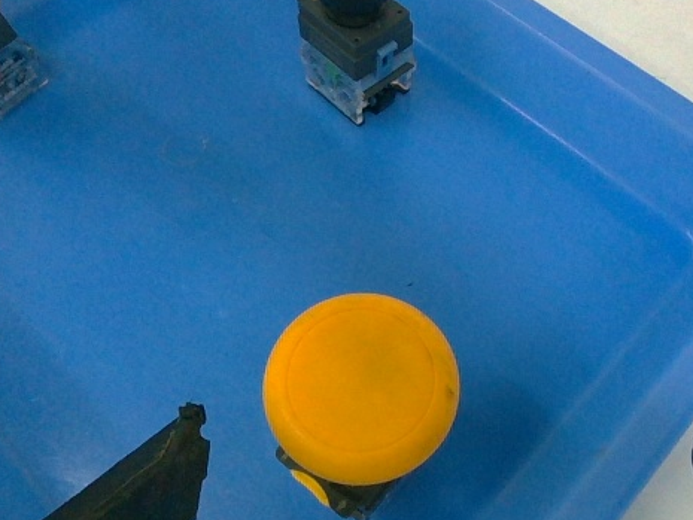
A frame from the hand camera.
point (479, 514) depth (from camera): 16.4 cm
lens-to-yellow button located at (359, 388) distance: 11.2 cm
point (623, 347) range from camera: 18.8 cm
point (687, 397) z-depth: 15.3 cm
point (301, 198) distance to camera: 22.5 cm
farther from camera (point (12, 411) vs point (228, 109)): point (228, 109)
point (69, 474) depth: 18.0 cm
